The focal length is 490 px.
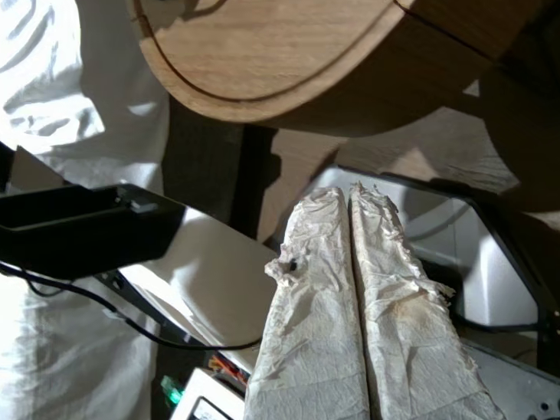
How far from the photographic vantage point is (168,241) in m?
0.380

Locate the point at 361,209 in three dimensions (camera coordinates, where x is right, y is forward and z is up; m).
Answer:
(0.018, 0.109, 0.000)

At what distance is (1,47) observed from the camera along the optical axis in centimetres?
75.5

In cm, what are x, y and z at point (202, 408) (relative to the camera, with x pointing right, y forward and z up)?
(-9.0, 56.4, -23.0)

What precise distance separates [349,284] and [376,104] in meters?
0.339

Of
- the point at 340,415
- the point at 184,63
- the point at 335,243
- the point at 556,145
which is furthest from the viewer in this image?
the point at 556,145

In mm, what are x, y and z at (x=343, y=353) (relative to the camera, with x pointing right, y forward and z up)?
(10, 75, -22)

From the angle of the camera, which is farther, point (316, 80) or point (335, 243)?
point (316, 80)

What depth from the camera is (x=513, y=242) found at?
2.089ft

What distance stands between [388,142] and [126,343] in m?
0.673

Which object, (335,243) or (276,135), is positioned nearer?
(335,243)

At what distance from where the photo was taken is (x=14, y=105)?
30.53 inches

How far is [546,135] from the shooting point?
2.597 feet

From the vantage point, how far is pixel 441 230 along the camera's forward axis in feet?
2.154

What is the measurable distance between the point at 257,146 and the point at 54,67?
508 millimetres

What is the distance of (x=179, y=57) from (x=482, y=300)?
0.464 m

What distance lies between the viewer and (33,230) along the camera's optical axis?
314 mm

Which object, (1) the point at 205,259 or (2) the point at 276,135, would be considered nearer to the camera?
(1) the point at 205,259

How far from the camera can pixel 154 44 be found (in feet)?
1.666

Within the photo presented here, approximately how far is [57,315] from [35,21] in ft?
1.617

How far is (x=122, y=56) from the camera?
0.883 m

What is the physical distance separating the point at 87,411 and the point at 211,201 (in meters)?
0.497

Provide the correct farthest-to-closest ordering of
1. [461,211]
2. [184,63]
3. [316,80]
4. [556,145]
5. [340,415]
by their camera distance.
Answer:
[556,145]
[461,211]
[184,63]
[316,80]
[340,415]
